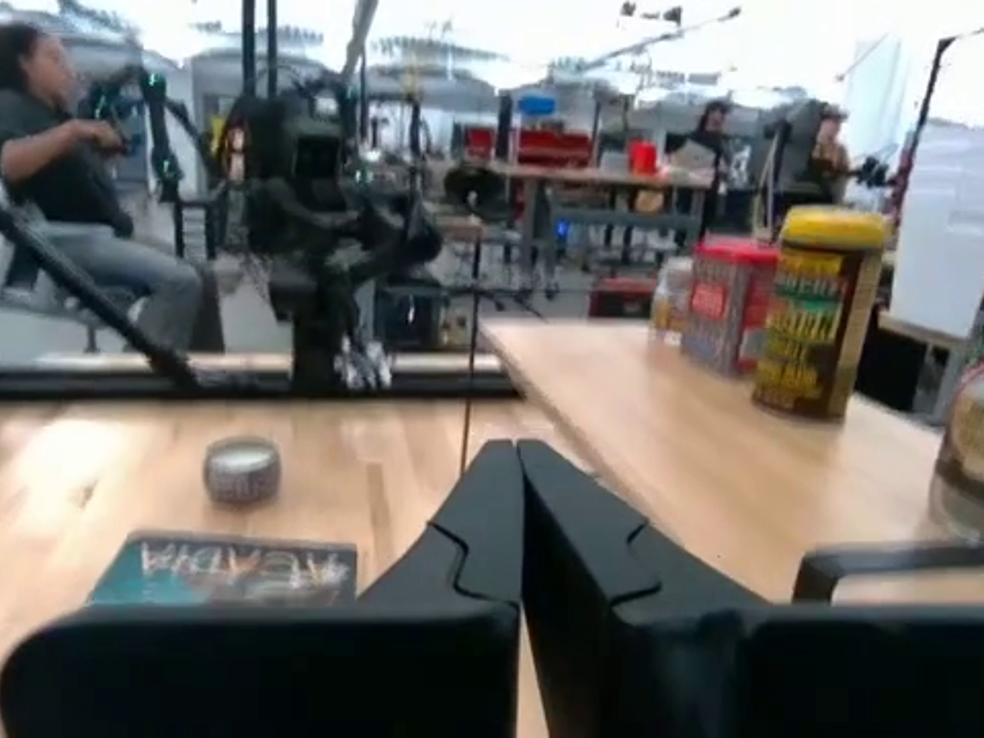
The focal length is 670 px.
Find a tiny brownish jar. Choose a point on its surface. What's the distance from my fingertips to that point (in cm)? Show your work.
Where the fingertips would meet: at (518, 481), depth ~ 10.9 cm
Tiny brownish jar: at (835, 236), depth ~ 32.8 cm
Forward = object depth - fingertip depth = 32.8 - 10.9 = 21.9 cm
Right of the fingertips ~ 17.7 cm
Down from the fingertips ~ -8.2 cm
Distance = sqrt(forward**2 + right**2 + down**2) = sqrt(21.9**2 + 17.7**2 + (-8.2)**2) = 29.3 cm
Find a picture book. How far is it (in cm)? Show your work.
Position in the image: (175, 566)
Edges: (109, 567), (355, 570)
Size in pixels = sqrt((355 - 109)**2 + (570 - 567)**2) = 246 px
Real size ~ 15.6 cm
Depth = focal length * real size / size in pixels = 670 * 15.6 / 246 = 42.5 cm
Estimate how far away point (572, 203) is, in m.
4.85
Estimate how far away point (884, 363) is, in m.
2.96
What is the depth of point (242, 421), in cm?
69.2
